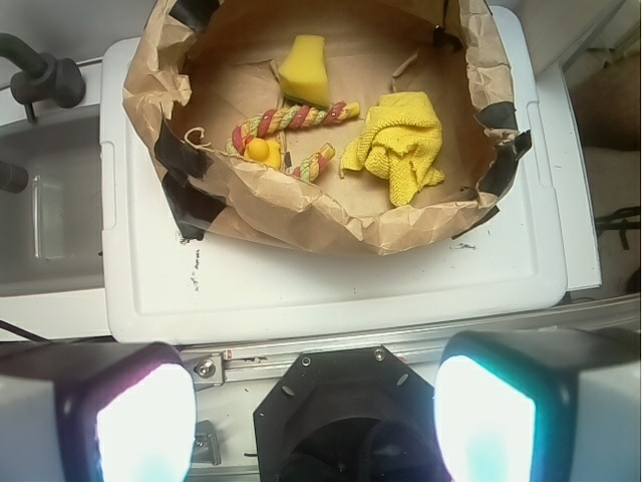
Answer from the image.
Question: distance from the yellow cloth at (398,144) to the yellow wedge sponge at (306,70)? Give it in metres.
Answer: Roughly 0.098 m.

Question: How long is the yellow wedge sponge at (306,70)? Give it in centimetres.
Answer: Roughly 6.0 cm.

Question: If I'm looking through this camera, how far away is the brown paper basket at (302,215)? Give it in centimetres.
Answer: Roughly 18.5 cm.

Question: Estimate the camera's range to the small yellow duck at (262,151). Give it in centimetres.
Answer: Roughly 27.5 cm.

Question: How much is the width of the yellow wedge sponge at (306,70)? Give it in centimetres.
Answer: Roughly 3.8 cm.

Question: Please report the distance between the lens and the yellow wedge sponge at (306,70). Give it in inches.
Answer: Roughly 10.6 in.

